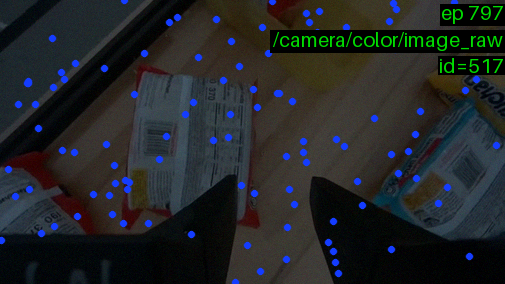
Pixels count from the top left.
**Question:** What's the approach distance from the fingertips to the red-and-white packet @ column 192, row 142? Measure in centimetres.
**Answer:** ~9.7 centimeters

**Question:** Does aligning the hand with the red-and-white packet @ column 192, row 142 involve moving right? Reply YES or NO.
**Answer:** NO

